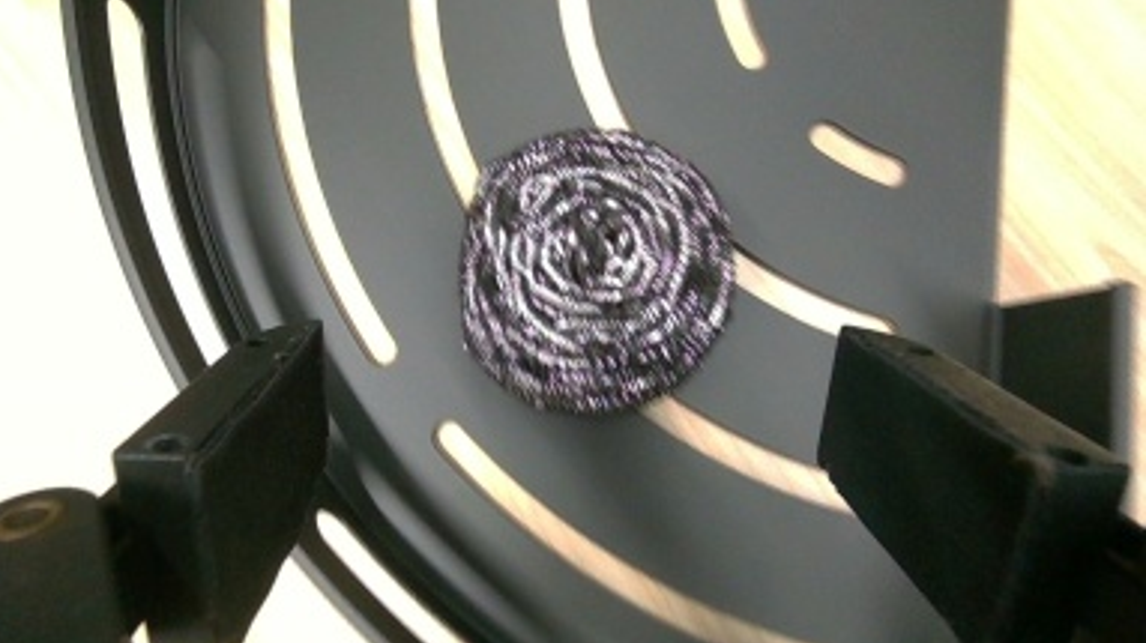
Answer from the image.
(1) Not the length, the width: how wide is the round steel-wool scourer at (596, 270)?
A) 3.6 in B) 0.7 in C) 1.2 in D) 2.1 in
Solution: D) 2.1 in
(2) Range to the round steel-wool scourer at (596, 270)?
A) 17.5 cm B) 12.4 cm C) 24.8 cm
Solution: B) 12.4 cm
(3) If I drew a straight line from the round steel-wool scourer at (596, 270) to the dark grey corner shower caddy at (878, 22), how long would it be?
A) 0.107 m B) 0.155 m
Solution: A) 0.107 m
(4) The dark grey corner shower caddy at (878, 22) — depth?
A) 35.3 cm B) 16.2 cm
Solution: B) 16.2 cm
